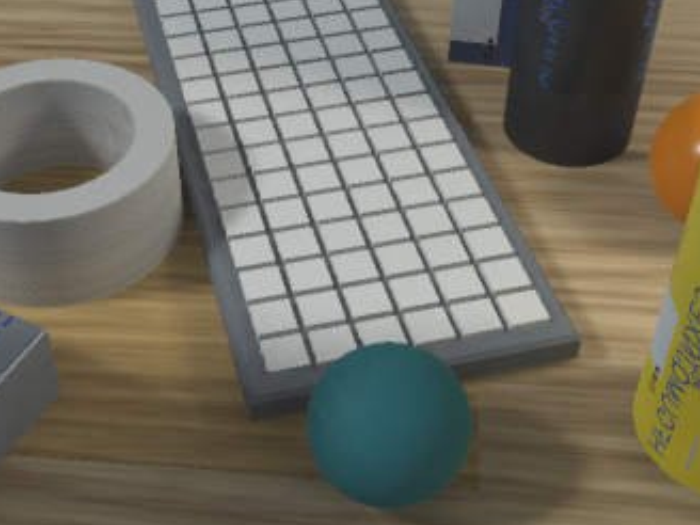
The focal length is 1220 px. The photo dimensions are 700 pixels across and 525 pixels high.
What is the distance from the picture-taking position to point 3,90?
0.520 metres

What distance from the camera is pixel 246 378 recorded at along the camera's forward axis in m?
0.453

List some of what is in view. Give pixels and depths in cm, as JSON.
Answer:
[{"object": "keyboard", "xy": [325, 161], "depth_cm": 54.0}, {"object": "ball", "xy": [389, 425], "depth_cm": 39.2}]

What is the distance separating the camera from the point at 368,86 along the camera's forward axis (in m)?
0.579

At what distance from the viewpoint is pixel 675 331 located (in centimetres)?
40.5
